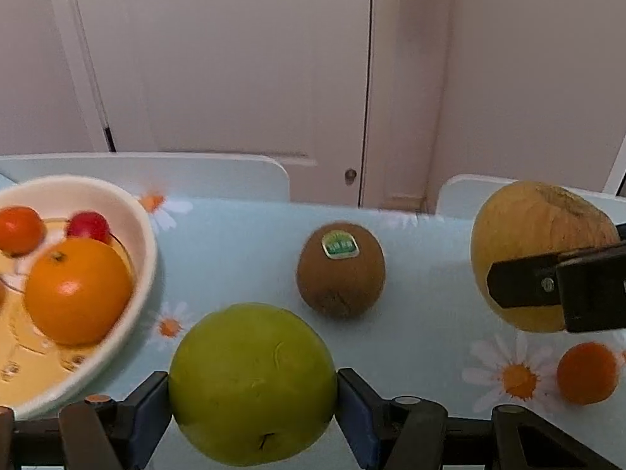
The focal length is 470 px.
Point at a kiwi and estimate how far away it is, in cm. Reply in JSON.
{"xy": [341, 269], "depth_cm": 24.7}
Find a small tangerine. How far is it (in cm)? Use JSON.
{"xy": [18, 228], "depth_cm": 29.8}
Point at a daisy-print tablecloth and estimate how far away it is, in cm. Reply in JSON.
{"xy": [419, 342], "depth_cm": 25.2}
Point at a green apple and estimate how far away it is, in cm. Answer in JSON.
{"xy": [253, 374], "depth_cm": 12.6}
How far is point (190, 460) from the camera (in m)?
0.215
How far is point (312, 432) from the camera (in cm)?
12.9
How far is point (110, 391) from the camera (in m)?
0.245
